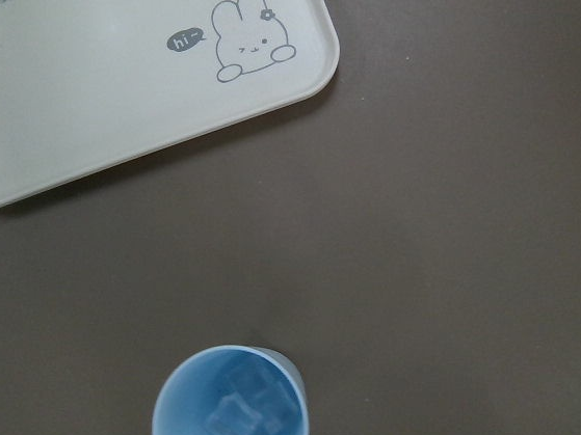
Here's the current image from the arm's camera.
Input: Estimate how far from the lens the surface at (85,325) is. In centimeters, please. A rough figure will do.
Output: 33
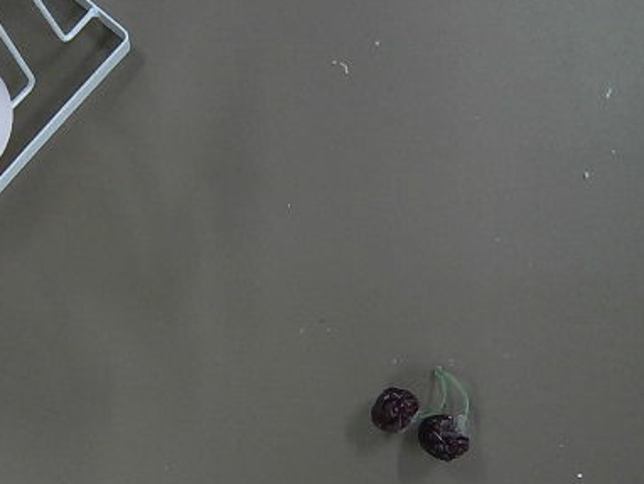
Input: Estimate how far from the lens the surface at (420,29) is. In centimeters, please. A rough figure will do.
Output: 49
